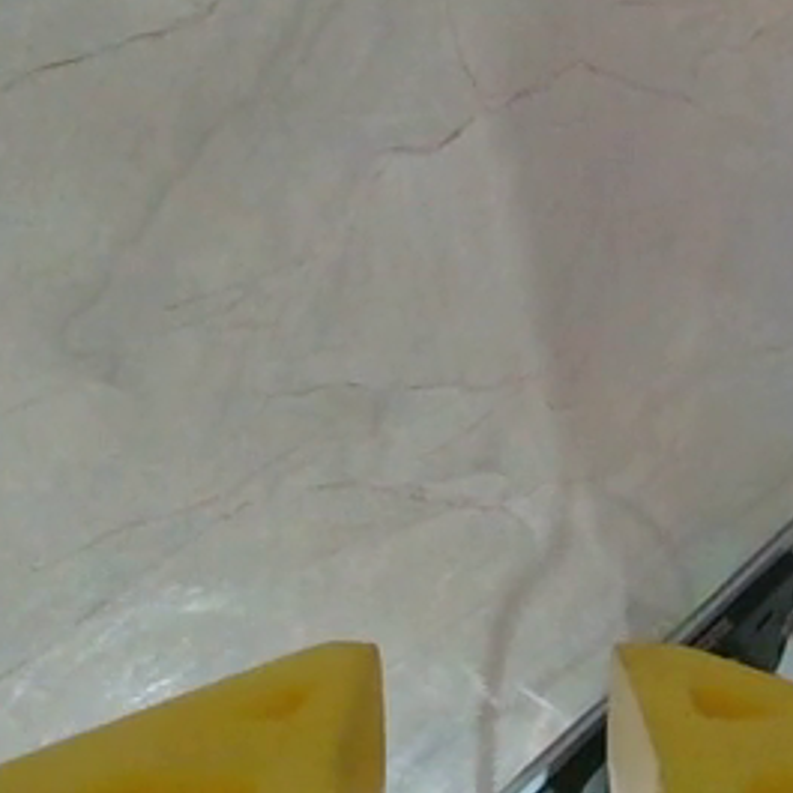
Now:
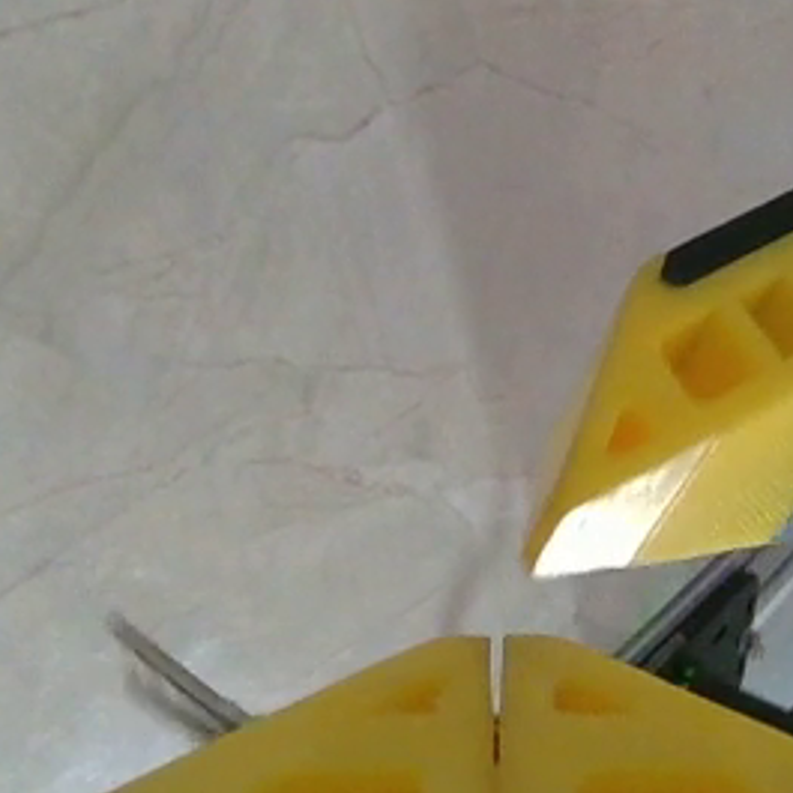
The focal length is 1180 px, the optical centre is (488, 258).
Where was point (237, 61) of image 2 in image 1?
[326, 75]
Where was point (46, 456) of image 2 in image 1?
[106, 498]
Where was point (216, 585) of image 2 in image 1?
[274, 611]
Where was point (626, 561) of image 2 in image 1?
hidden
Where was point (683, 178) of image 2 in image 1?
[773, 170]
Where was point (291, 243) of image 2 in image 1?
[371, 264]
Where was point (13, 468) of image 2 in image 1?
[71, 513]
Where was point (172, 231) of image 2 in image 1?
[247, 259]
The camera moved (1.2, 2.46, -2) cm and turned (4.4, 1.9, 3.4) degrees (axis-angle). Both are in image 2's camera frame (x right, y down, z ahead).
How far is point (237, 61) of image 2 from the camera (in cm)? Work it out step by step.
In image 1: (326, 75)
Lens distortion: small
With the camera's turn undone = (326, 75) rotated by (-4.4, -1.9, -3.4) degrees = (280, 177)
Disparity in y = 177 − 61 = 116 px
Pixels from centre = 177 − 258 = -81 px
Depth = (focal length × move down − pixels from centre × move ahead) / disparity = (1180 × 2.46 − (-81) × (-2)) / 116 = (2902.8 − 162) / 116 = 2740.8 / 116 = 23.6 cm
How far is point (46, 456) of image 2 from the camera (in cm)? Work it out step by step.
In image 1: (106, 498)
Lens distortion: small
With the camera's turn undone = (106, 498) rotated by (-4.4, -1.9, -3.4) degrees = (72, 622)
Disparity in y = 622 − 456 = 166 px
Pixels from centre = 622 − 258 = 364 px
Depth = (focal length × move down − pixels from centre × move ahead) / disparity = (1180 × 2.46 − 364 × (-2)) / 166 = (2902.8 − (-728)) / 166 = 3630.8 / 166 = 21.9 cm
